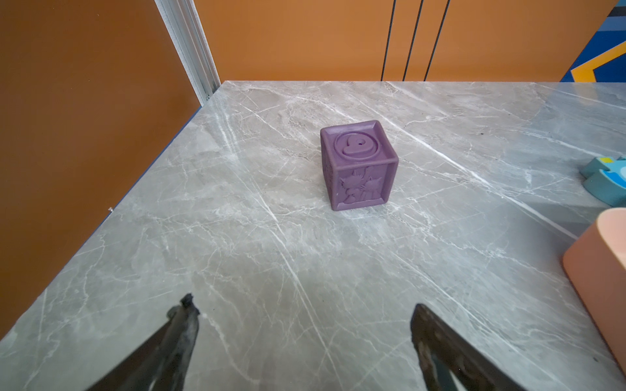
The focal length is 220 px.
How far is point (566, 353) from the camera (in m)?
0.13
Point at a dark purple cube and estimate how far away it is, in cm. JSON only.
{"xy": [359, 164], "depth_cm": 17.5}
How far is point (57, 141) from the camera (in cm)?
23.4
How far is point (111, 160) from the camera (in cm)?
28.9
